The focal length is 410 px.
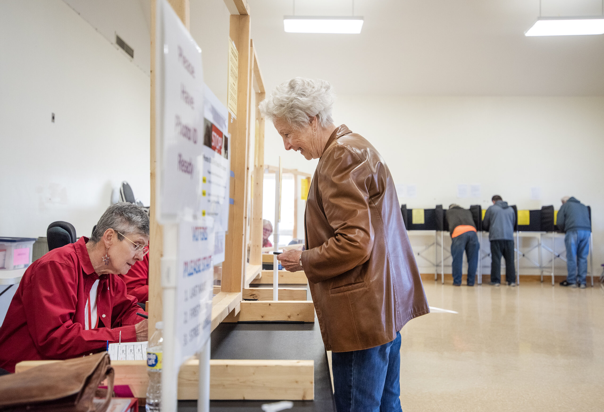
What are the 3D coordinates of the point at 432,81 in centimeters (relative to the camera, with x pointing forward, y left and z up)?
(771, -244, 232)

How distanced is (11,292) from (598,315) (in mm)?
5944

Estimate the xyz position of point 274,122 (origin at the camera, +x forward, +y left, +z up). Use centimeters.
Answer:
(148, 10, 30)

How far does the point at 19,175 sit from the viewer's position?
3459mm

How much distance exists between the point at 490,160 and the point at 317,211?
7.84 m

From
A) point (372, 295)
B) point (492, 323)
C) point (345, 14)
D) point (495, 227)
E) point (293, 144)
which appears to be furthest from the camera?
point (495, 227)

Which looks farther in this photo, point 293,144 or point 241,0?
point 241,0

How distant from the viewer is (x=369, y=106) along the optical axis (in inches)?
324

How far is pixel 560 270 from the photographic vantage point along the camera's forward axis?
801 centimetres

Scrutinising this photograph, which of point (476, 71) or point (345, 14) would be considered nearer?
point (345, 14)

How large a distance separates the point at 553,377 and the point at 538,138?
6607mm

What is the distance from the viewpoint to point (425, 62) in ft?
23.2

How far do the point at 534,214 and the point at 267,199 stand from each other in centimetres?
513

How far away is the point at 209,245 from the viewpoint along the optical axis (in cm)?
73

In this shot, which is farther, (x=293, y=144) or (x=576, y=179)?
(x=576, y=179)

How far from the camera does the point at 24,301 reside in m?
1.27

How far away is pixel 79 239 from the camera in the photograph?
151 cm

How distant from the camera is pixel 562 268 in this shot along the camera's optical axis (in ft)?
26.3

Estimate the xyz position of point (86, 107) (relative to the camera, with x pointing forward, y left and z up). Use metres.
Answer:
(4.59, 2.40, 1.10)

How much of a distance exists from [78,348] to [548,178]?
8851mm

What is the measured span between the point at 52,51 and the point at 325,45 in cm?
394

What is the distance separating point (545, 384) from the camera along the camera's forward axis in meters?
2.69

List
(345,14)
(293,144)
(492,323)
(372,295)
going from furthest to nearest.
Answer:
(345,14), (492,323), (293,144), (372,295)
